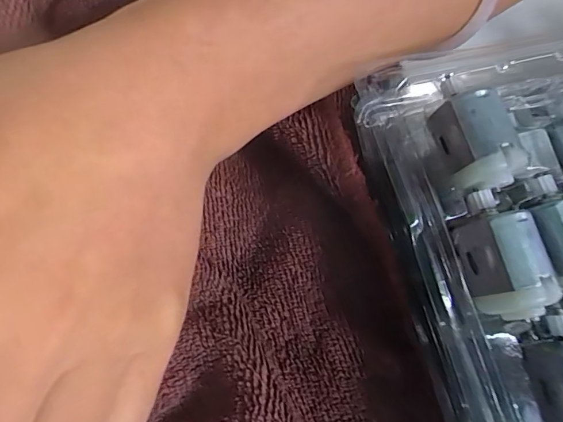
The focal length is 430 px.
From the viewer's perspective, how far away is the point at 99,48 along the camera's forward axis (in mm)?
101

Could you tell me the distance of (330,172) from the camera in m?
0.148

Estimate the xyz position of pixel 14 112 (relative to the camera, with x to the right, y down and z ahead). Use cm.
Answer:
(-5.4, -2.0, 8.3)

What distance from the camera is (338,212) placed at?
0.152 m

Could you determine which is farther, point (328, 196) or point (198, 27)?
point (328, 196)

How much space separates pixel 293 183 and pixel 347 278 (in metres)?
0.040

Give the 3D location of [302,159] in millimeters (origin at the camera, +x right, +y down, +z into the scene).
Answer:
(7, -18, 151)

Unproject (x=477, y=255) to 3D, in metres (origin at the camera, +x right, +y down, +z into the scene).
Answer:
(0.051, 0.012, 0.119)

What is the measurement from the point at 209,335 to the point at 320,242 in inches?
2.12

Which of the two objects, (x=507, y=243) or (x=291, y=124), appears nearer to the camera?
(x=507, y=243)

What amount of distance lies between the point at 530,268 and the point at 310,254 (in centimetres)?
7.1

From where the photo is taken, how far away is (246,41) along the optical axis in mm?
119

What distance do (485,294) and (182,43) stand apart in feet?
0.341

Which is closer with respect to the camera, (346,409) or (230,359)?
(230,359)

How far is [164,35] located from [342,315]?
112mm

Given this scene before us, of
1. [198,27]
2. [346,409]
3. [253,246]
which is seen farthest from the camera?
[253,246]

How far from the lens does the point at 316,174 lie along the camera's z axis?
0.152m

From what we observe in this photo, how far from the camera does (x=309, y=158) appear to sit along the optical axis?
0.495 feet

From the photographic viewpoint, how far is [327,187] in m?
0.151

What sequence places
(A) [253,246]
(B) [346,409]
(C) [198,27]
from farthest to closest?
(A) [253,246] > (B) [346,409] > (C) [198,27]

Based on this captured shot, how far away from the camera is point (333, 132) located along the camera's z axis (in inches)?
5.99

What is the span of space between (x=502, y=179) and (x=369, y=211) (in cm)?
3.9

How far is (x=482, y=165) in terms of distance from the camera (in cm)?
11.9
